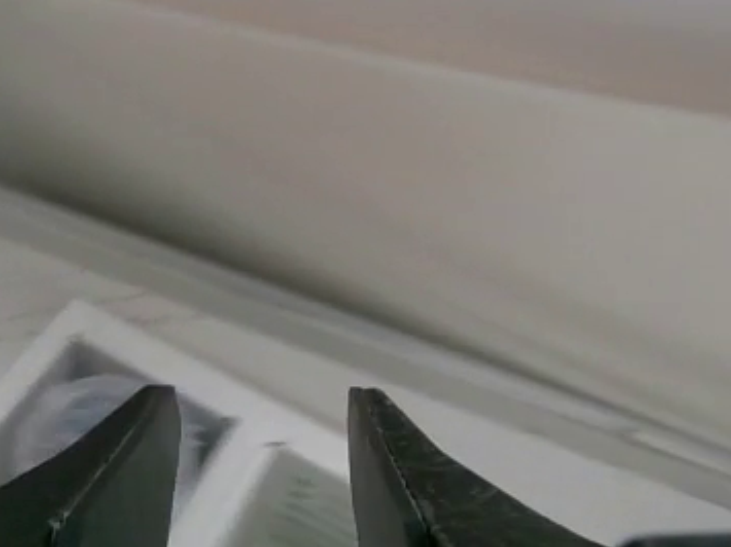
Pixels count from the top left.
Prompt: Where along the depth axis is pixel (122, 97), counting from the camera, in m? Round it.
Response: ~0.47 m

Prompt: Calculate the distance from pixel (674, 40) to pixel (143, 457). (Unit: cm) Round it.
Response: ~31 cm

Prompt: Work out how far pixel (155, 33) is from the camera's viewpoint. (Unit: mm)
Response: ~427 mm

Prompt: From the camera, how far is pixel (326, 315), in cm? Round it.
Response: ~53 cm

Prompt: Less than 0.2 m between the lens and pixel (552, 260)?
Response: no

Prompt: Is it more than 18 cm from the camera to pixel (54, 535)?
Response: no

